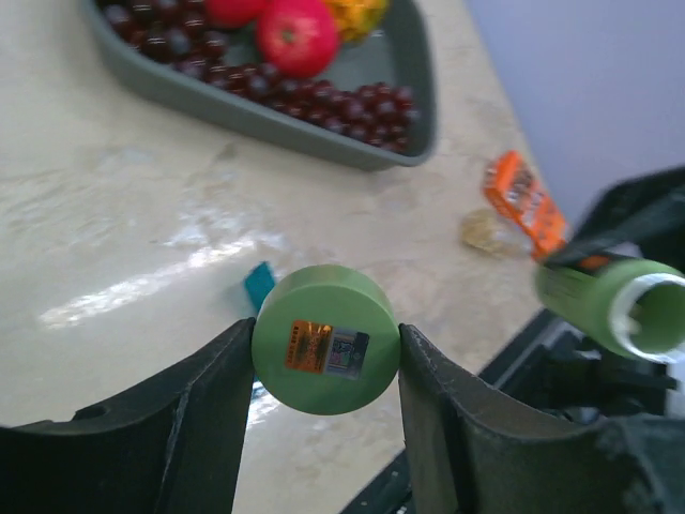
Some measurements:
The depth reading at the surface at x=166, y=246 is 327 mm.
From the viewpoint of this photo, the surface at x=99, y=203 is 306 mm away.
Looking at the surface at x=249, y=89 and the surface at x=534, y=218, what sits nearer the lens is the surface at x=249, y=89.
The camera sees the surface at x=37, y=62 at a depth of 305 mm.
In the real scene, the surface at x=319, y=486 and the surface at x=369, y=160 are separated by 307 mm, point to point.
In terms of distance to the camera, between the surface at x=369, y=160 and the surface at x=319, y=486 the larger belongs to the surface at x=369, y=160.
